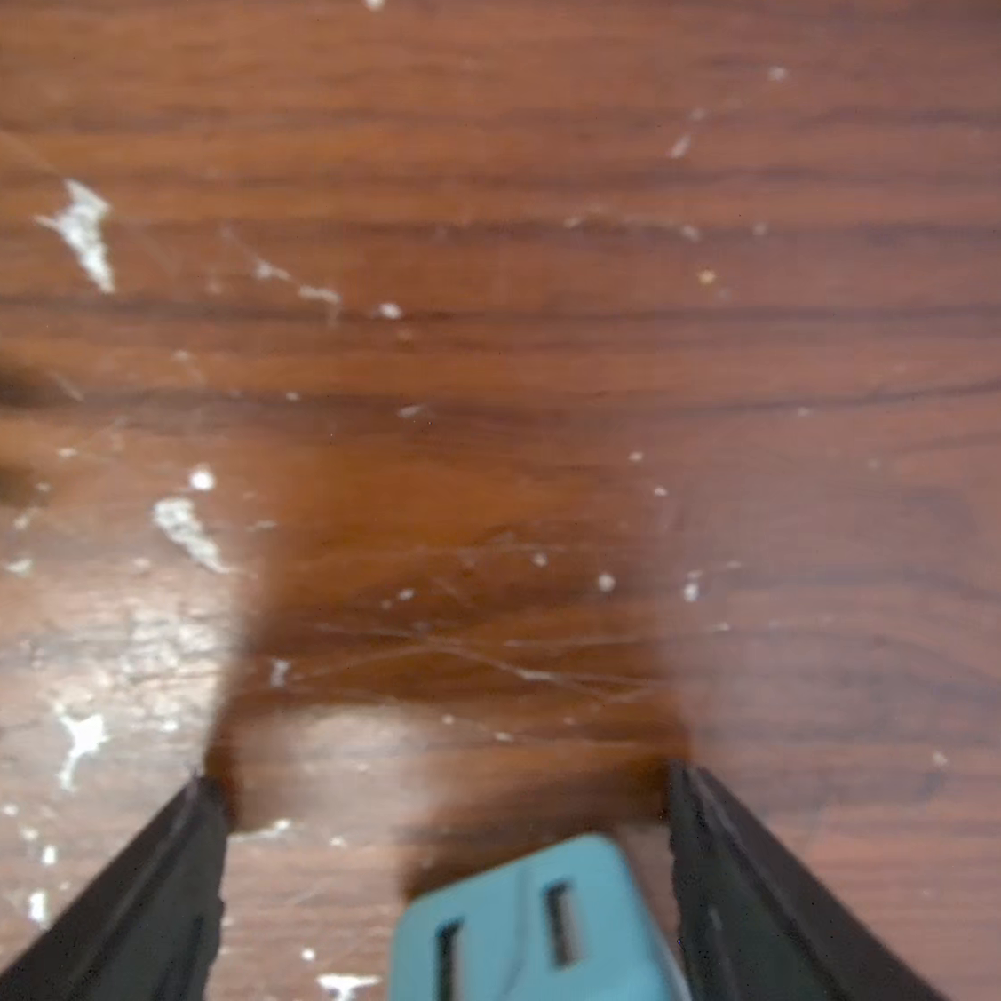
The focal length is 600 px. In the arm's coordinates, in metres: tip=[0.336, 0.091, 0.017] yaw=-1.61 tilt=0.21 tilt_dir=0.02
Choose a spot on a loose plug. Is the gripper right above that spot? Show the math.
Loose plug: pixel (536, 921)
Going straight down, the gripper lands at: (422, 796)
Error right in the image ≈ 0.017 m
Error up in the image ≈ -0.011 m
Image right, in the arm's axes = (cos(yaw), sin(yaw)) = (cos(-1.61), sin(-1.61)) = (-0.039, -0.999)
Image up, in the arm's axes = (-sin(yaw), cos(yaw)) = (0.999, -0.039)
Move = error right * image right + error up * image up = 0.017 * (-0.039, -0.999) + (-0.011) * (0.999, -0.039) = (-0.012, -0.017) m
New position = tip + move = (0.336, 0.091) + (-0.012, -0.017) = (0.324, 0.074) m
Length of the move = sqrt((-0.012)^2 + (-0.017)^2) = 0.021 m
Lined up (within 0.02 m)? 0.021 >= 0.02, so no
